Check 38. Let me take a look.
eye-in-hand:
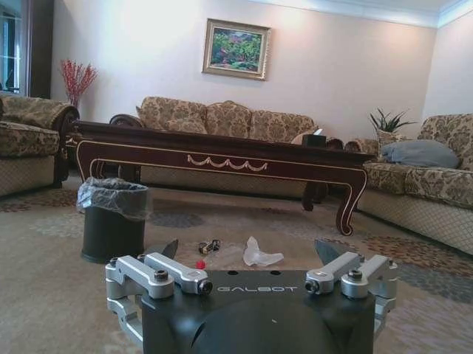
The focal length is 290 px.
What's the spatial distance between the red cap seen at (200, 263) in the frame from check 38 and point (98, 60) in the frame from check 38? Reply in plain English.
Taking depth into account, the red cap seen at (200, 263) in the frame from check 38 and point (98, 60) in the frame from check 38 are 333 cm apart.
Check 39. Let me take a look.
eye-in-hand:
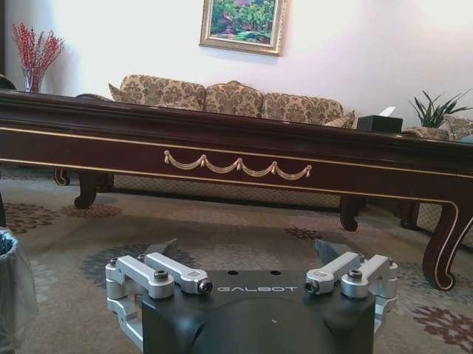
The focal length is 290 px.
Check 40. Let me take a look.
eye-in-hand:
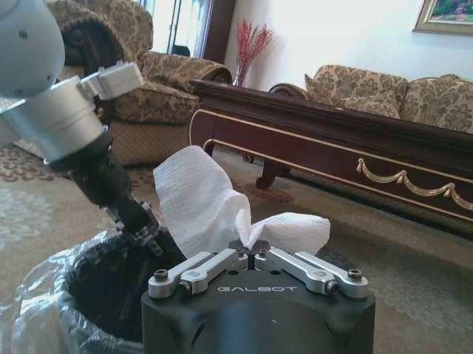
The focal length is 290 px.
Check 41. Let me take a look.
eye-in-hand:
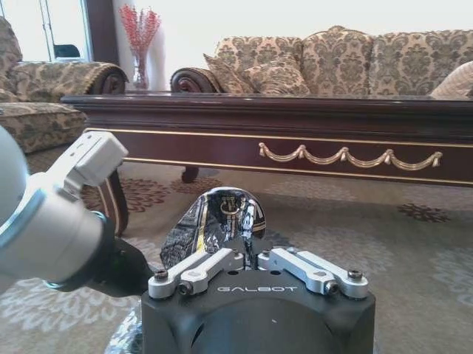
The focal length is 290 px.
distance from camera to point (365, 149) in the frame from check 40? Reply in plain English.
Measured from the camera, point (365, 149) in the frame from check 40 is 80 cm away.
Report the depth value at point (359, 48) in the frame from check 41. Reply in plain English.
The camera is separated from point (359, 48) in the frame from check 41 by 221 cm.
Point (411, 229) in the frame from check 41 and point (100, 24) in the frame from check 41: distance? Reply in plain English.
The distance separating point (411, 229) in the frame from check 41 and point (100, 24) in the frame from check 41 is roughly 300 cm.
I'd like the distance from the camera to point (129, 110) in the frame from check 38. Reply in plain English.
The camera depth at point (129, 110) in the frame from check 38 is 348 cm.
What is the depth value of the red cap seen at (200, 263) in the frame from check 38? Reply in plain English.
The distance between the lens and the red cap seen at (200, 263) in the frame from check 38 is 99 cm.
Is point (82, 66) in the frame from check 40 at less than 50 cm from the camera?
no
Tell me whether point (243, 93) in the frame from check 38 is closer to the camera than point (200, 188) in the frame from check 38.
no
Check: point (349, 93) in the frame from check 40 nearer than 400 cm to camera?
yes
